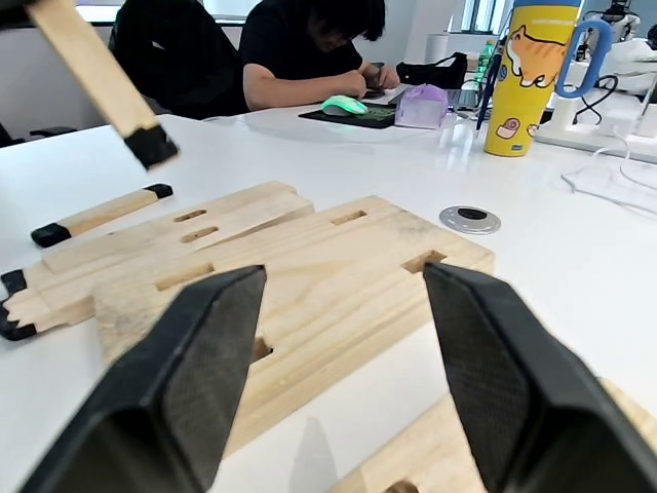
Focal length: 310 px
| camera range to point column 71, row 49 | 174 mm |
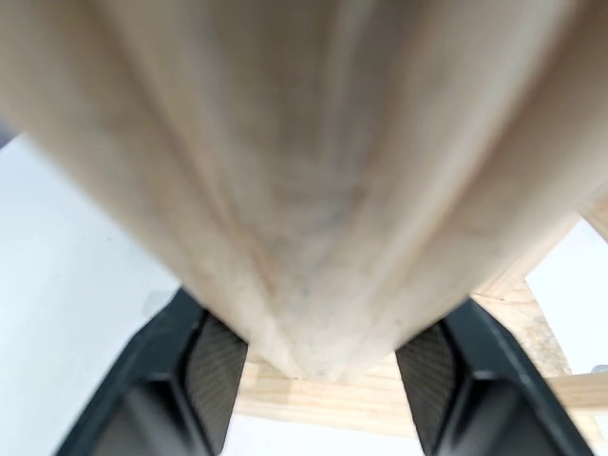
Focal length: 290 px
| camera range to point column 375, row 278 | 60 mm |
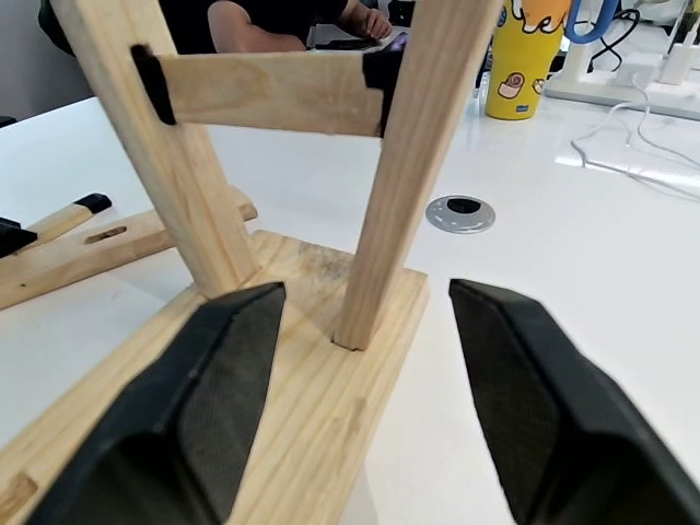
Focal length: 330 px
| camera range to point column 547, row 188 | 317 mm |
